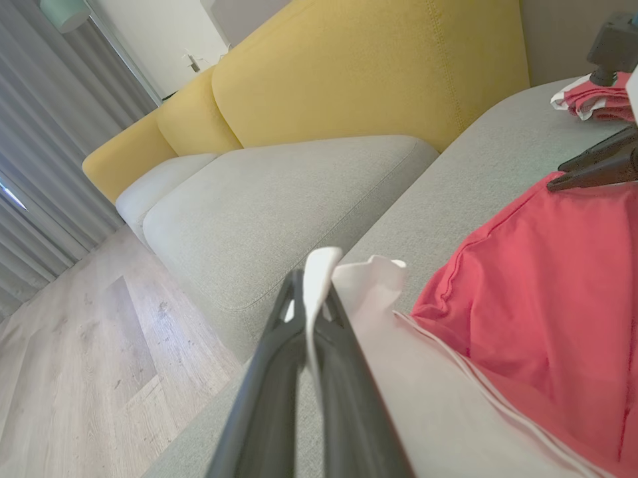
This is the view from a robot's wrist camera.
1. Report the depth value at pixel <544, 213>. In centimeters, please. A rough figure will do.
That's 30 centimeters.
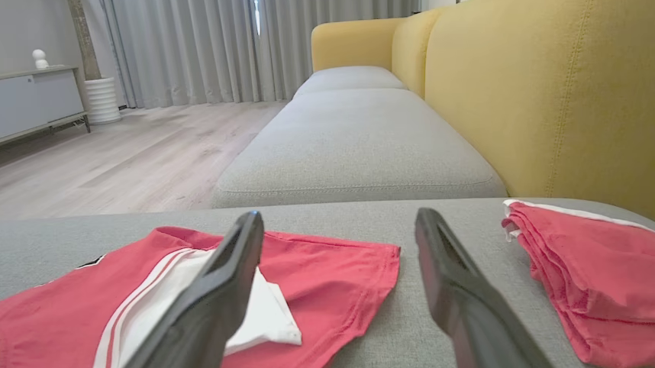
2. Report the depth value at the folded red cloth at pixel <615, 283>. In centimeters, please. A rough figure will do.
That's 25 centimeters.
